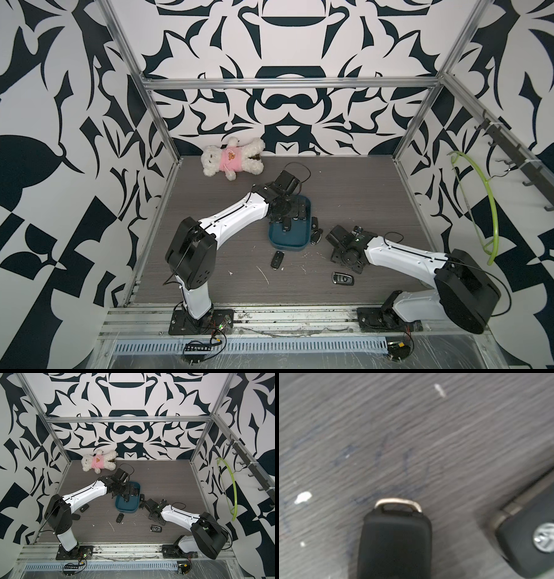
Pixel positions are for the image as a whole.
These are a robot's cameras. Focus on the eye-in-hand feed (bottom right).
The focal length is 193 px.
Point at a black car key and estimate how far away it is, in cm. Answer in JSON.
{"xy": [393, 575], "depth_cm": 7.9}
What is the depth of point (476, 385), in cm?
8.4
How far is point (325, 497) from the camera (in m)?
0.093
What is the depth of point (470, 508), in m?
0.093
